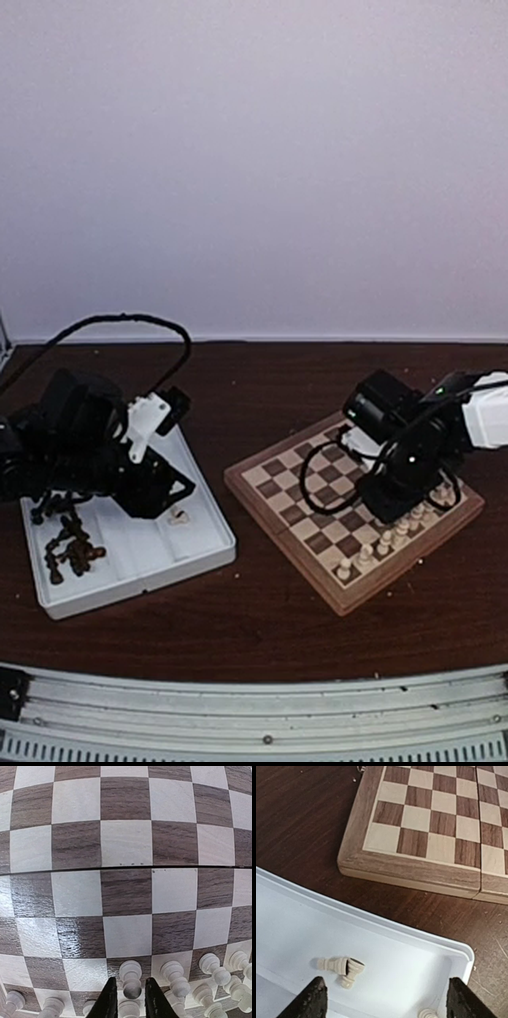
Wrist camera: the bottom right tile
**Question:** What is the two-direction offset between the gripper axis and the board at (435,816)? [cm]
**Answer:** 5.2 centimeters right, then 3.1 centimeters up

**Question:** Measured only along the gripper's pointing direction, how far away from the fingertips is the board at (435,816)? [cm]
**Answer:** approx. 19.1 centimeters

